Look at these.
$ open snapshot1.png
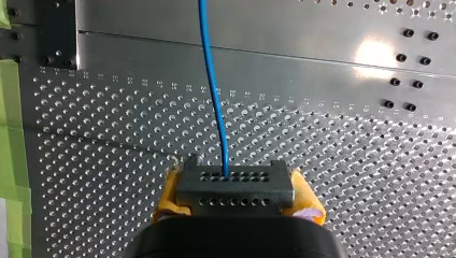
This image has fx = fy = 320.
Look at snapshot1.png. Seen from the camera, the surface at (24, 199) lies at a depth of 50.8 centimeters.
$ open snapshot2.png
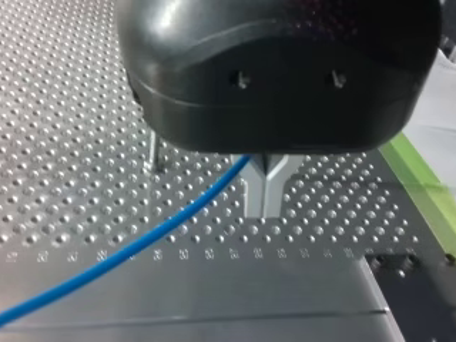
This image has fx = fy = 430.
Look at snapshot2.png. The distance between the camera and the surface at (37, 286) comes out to 28.8 centimeters.
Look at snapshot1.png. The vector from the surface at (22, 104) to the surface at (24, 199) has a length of 15.4 centimeters.
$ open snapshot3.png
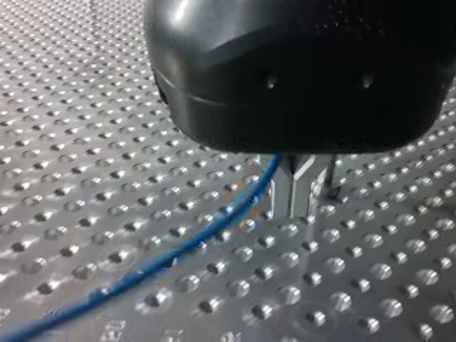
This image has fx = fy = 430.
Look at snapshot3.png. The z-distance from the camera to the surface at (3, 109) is 28.9 centimeters.
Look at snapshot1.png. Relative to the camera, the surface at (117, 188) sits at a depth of 49.4 centimeters.
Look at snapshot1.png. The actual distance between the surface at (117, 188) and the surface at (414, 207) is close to 44.5 centimeters.
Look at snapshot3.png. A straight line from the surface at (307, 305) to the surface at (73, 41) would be 34.9 centimeters long.
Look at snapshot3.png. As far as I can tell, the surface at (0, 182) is 22.1 centimeters from the camera.
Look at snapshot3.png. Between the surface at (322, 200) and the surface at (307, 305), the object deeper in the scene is the surface at (322, 200).
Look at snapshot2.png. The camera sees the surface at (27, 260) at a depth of 30.3 centimeters.
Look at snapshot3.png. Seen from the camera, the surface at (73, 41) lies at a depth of 41.5 centimeters.
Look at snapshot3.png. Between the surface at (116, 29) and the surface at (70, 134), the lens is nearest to the surface at (70, 134).
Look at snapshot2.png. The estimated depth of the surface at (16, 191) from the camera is 34.9 centimeters.
